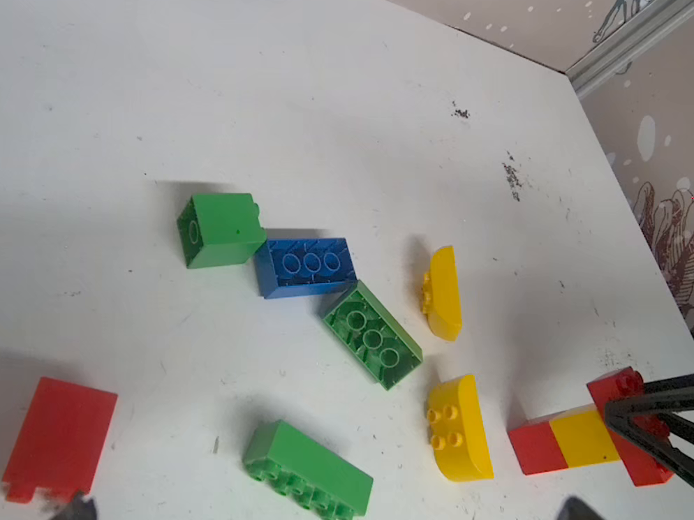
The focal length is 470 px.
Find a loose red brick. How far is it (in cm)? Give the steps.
Location: (58, 439)
Edge pixels: (18, 434), (99, 458)
Size in the image = √((99 − 18)² + (458 − 434)²) = 84 px
Physical size ≈ 3.2 cm
Depth = focal length × physical size / size in the image = 470 × 3.2 / 84 = 17.9 cm
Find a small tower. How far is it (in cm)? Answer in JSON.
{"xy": [573, 442], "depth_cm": 33.5}
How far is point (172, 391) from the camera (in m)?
0.25
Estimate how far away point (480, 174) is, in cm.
50.9
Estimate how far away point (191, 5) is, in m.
0.38
